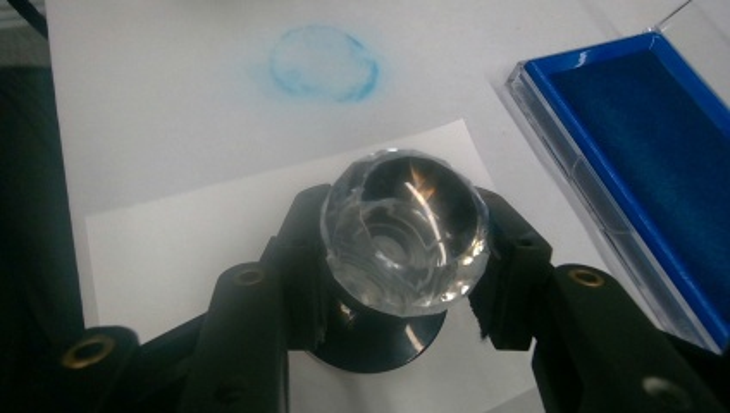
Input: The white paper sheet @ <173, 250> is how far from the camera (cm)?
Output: roughly 12.6 cm
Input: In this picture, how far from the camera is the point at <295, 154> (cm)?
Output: roughly 14.8 cm
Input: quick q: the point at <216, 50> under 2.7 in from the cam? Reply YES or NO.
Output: NO
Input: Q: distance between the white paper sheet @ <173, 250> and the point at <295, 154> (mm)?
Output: roughly 56 mm
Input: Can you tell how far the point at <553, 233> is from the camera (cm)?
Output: roughly 15.1 cm
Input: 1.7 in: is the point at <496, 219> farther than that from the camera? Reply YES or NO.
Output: YES
